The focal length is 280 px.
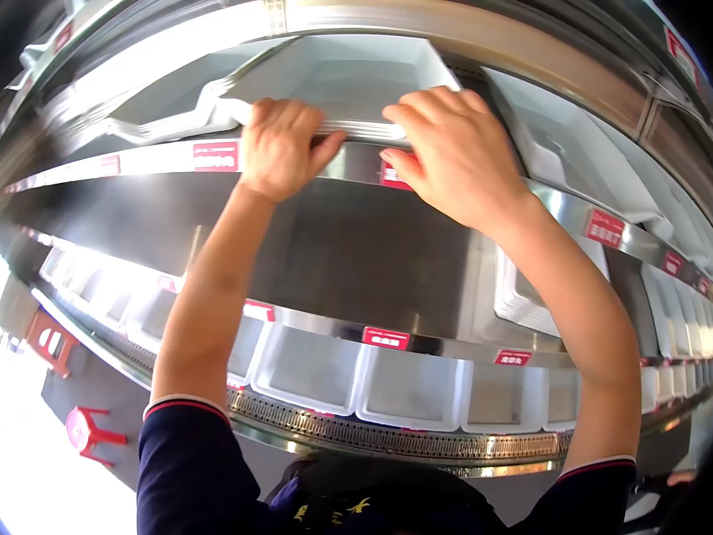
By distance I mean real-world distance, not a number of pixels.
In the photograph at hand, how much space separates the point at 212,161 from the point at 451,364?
0.780 m

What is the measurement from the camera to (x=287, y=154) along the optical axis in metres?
0.248

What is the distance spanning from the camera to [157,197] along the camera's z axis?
80.68 inches

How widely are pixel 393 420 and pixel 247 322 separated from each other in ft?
1.650

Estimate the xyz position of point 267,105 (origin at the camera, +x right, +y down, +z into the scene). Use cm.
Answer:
(-8.6, -16.3, 23.1)

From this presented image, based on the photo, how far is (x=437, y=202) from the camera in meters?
0.206

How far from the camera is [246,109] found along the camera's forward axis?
231 mm

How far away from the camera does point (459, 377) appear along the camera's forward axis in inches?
27.20

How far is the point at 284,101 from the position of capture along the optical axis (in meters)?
0.238

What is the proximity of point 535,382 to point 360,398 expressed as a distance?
0.545 m

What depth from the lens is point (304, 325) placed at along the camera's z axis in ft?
1.672

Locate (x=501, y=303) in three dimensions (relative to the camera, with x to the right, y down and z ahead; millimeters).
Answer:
(258, 62, 434)

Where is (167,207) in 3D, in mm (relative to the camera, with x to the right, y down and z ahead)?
(-1864, -608, 2214)

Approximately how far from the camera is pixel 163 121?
0.287 m

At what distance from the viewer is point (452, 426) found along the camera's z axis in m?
0.616

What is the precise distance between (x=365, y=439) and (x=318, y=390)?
20.8cm
